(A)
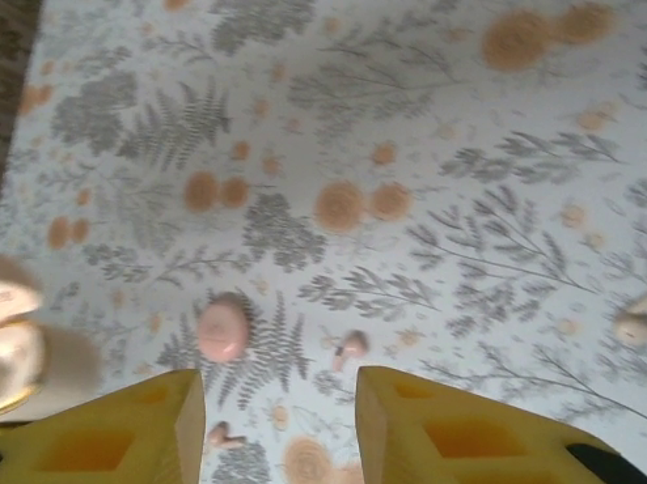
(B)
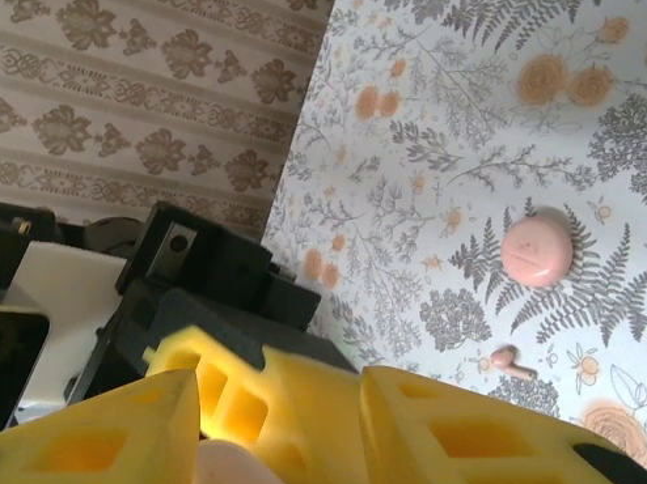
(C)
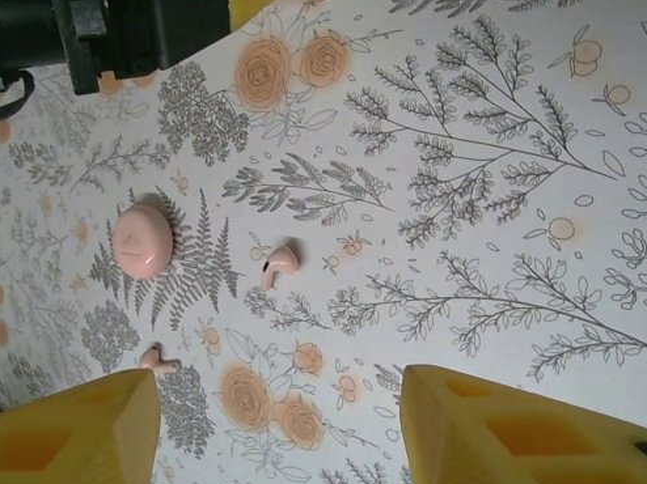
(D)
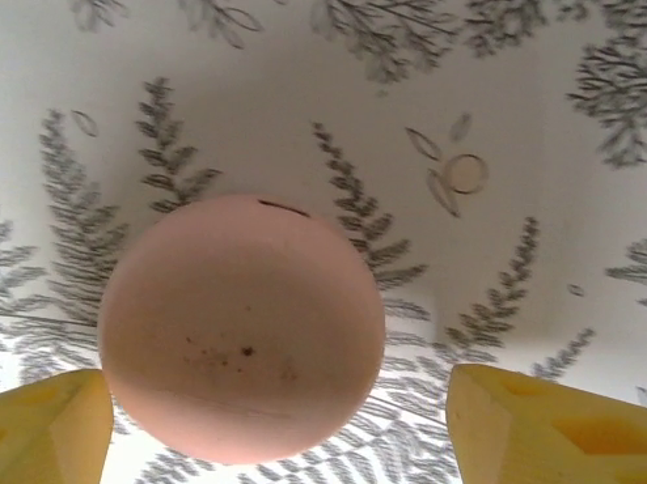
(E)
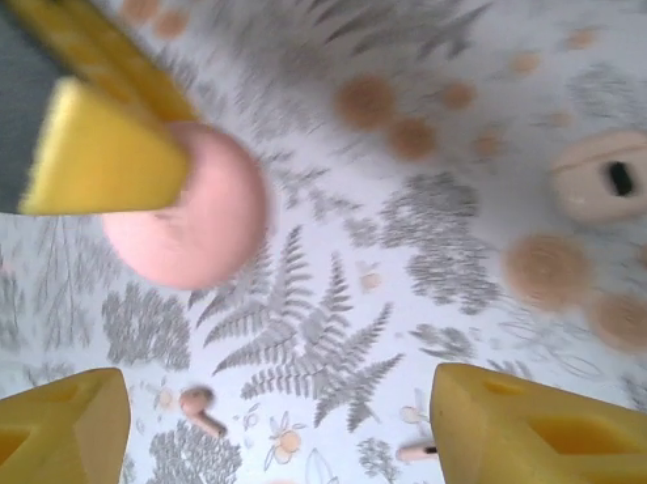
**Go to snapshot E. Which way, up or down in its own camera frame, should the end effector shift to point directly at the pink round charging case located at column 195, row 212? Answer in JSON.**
{"result": "up"}

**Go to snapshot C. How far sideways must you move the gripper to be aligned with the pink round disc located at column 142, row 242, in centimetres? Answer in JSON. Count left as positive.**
{"left_cm": 8.5}

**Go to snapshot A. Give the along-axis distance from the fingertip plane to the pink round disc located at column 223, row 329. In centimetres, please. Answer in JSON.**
{"result_cm": 26.1}

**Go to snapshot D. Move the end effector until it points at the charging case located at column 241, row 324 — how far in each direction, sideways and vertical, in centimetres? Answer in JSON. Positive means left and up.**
{"left_cm": 0.6, "up_cm": 2.0}

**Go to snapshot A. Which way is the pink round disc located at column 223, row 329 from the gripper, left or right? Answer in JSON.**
{"result": "left"}

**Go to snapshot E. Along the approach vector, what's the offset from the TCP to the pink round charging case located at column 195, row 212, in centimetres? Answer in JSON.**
{"result_cm": 5.0}

